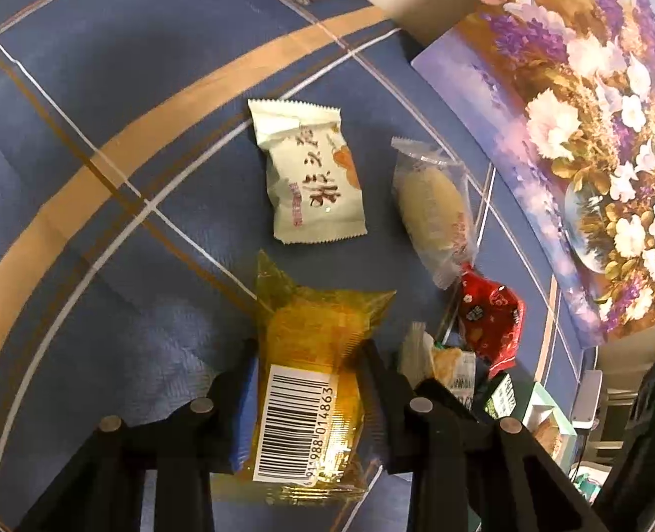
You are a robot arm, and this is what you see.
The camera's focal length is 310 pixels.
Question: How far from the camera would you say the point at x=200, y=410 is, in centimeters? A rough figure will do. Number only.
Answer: 7

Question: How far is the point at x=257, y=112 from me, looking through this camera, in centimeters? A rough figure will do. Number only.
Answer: 16

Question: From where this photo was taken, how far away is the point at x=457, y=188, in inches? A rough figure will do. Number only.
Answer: 7

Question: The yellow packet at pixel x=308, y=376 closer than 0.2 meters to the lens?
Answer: yes

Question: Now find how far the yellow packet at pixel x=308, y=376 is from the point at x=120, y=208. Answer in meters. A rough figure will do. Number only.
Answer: 0.12

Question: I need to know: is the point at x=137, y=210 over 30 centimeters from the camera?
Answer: no

